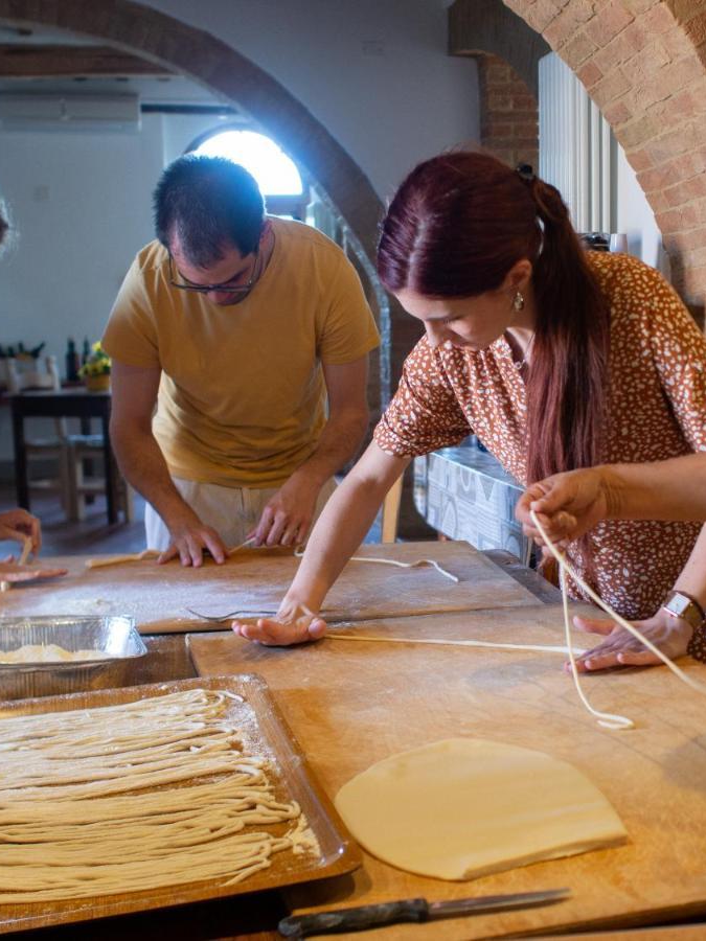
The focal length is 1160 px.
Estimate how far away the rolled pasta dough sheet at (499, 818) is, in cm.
121.0
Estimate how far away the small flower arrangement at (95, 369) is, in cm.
780.9
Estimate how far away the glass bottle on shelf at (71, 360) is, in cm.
1017.2
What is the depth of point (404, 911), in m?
1.01
